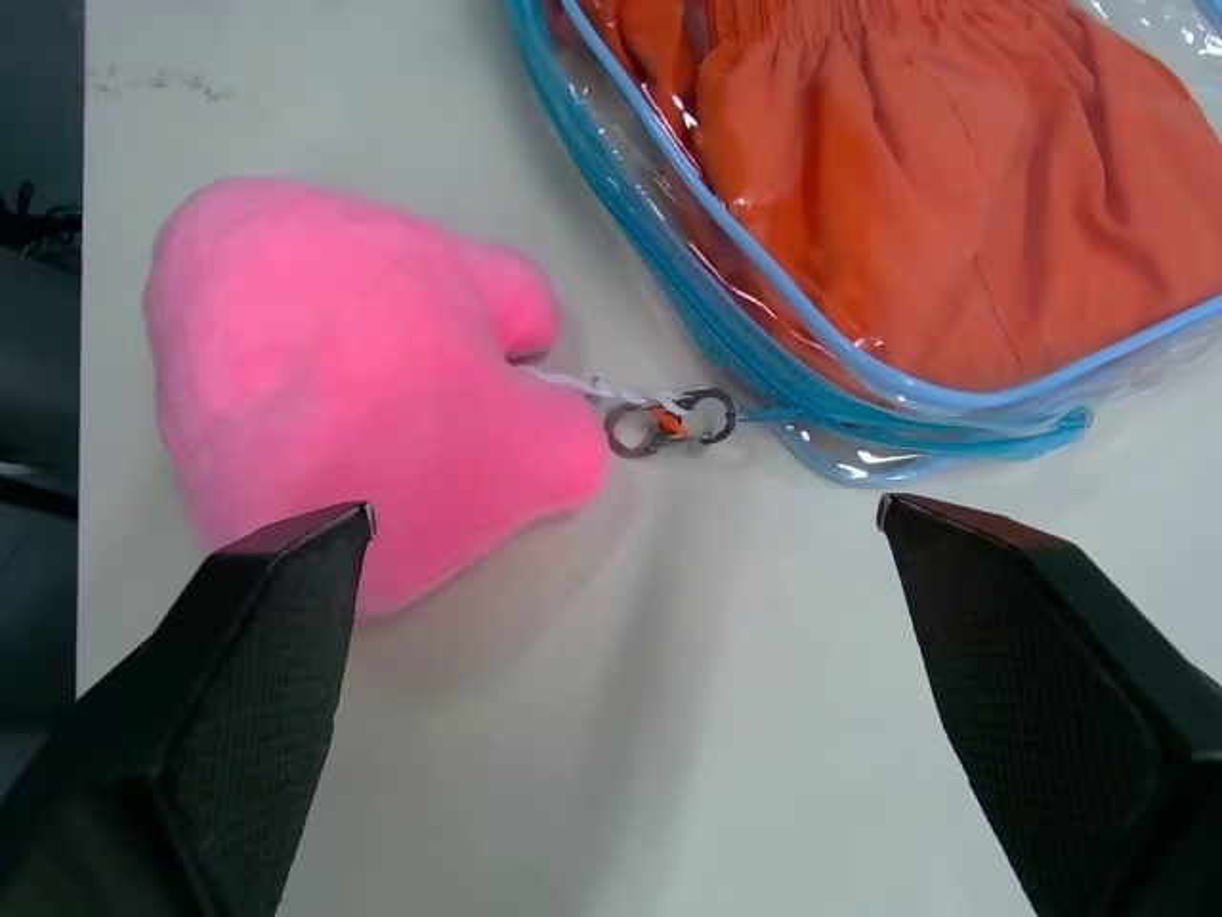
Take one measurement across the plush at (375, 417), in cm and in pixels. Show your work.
Real span ~ 9.0 cm
Edge pixels: (287, 181), (438, 586)
Span in the image = sqrt((438 - 287)**2 + (586 - 181)**2) = 432 px
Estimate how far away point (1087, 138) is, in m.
0.221
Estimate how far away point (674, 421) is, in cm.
19.4
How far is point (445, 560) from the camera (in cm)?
15.4
